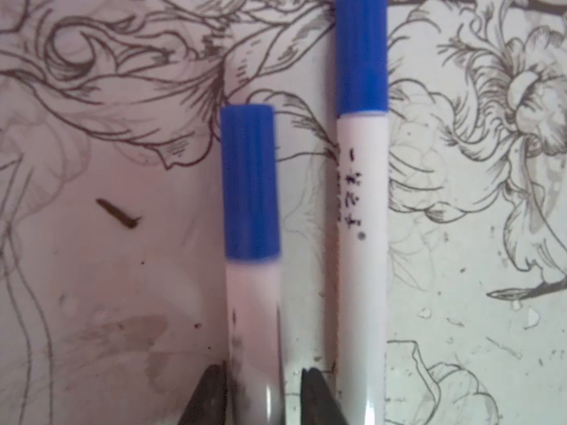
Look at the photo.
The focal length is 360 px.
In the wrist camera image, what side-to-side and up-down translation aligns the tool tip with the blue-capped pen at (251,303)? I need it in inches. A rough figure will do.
0 in left, 1 in up.
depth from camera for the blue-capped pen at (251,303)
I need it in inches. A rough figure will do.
3 in.
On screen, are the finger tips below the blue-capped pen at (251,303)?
Yes.
